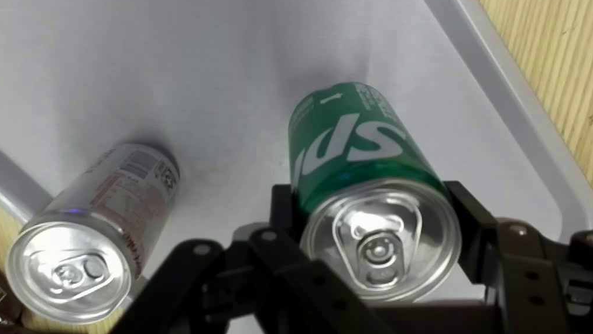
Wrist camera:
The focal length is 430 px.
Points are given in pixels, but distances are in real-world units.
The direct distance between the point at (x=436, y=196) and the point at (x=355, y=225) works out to 2.8cm.
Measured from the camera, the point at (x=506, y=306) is 8.9cm away.
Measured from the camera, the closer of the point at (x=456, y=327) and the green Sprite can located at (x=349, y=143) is the point at (x=456, y=327).
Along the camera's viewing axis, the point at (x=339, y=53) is 26.0cm out.
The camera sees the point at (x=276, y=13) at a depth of 25.0cm.
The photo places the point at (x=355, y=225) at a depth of 14.2cm.
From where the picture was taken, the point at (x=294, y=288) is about 9.5cm away.
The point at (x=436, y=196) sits 14.0cm from the camera.
